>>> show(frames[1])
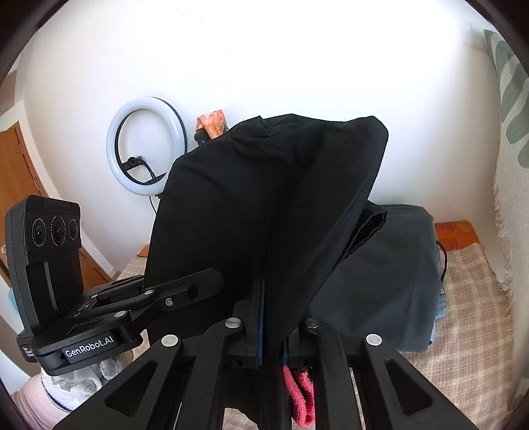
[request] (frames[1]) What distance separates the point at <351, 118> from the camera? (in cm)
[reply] The camera depth at the point at <351, 118> is 27.9 centimeters.
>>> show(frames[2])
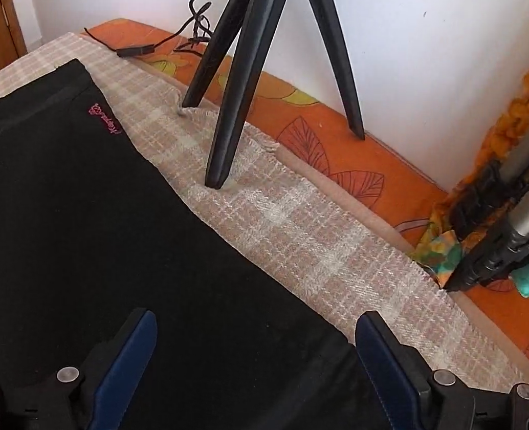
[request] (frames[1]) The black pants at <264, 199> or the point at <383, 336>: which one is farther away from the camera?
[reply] Out of the black pants at <264, 199> and the point at <383, 336>, the one further from the camera is the point at <383, 336>.
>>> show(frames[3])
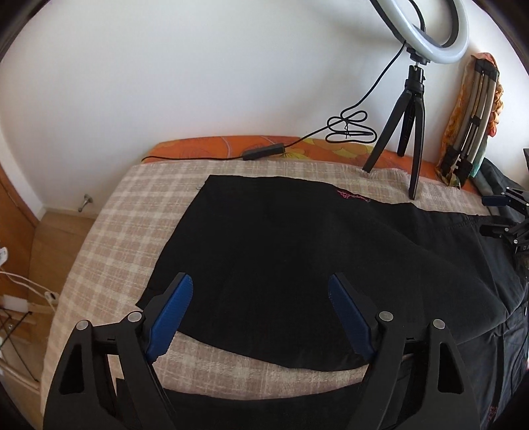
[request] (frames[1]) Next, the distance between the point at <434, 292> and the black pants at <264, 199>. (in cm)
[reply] The real-world distance between the point at <434, 292> and the black pants at <264, 199> is approximately 21.0 centimeters.
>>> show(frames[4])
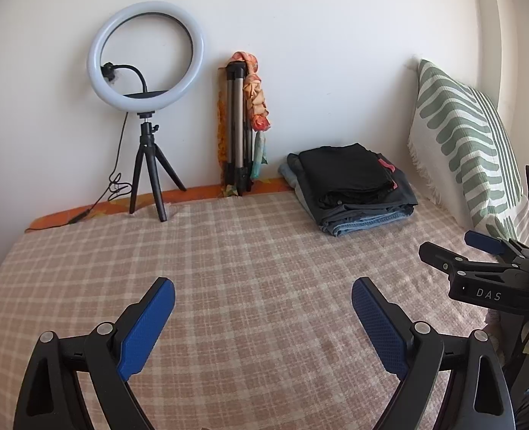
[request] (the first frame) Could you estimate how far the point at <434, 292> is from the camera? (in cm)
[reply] The point at <434, 292> sits 16.2 centimeters from the camera.
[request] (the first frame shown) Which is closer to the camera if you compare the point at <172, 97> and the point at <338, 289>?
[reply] Weighing the point at <172, 97> against the point at <338, 289> for camera distance, the nearer is the point at <338, 289>.
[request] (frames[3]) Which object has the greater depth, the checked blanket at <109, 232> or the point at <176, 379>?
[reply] Of the pair the checked blanket at <109, 232> and the point at <176, 379>, the one farther out is the checked blanket at <109, 232>.
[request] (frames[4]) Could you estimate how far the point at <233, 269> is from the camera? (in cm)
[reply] From the look of it, the point at <233, 269> is 34.8 centimeters from the camera.
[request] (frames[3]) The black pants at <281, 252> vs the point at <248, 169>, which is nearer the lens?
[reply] Of the black pants at <281, 252> and the point at <248, 169>, nearest the camera position is the black pants at <281, 252>.
